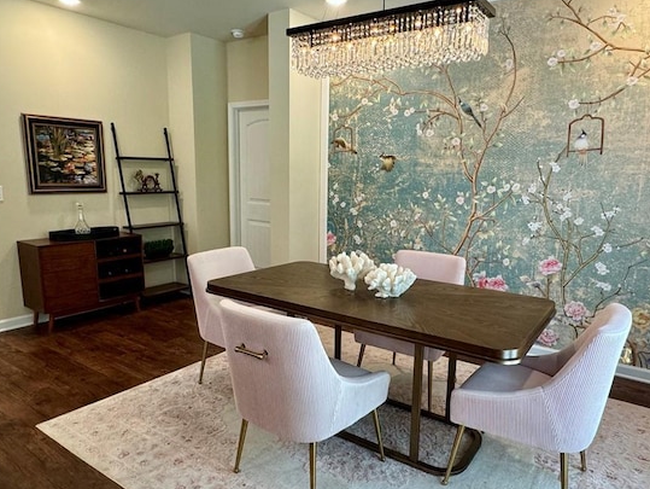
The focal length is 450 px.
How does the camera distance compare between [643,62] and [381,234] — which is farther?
[381,234]

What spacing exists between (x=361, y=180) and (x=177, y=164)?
2153 mm

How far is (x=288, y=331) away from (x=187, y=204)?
3.80 metres

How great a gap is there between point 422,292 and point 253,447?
1.17m

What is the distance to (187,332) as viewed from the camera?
393cm

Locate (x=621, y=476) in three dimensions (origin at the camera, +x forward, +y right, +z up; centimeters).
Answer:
(201, 139, -108)

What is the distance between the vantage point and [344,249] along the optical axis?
4376mm

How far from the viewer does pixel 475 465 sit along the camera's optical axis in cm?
210

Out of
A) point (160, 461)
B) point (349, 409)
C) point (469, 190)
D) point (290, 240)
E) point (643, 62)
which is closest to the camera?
point (349, 409)

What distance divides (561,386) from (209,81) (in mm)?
4509

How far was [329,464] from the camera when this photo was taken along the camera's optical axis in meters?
2.14

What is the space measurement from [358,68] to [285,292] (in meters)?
1.38

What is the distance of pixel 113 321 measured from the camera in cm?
419

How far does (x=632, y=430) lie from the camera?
93.9 inches

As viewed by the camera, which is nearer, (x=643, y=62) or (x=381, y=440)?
(x=381, y=440)

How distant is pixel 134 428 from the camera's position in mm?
2451

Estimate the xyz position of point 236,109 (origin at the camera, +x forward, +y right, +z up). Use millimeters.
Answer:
(5072, -960, 1481)

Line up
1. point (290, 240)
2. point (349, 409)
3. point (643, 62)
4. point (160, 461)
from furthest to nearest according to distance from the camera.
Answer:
point (290, 240) → point (643, 62) → point (160, 461) → point (349, 409)

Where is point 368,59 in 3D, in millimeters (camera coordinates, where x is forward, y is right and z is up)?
(2554, 246, 1032)

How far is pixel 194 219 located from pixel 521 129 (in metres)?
3.40

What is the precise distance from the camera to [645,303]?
2.92 meters

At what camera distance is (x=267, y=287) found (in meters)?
2.45

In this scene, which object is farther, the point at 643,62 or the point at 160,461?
the point at 643,62
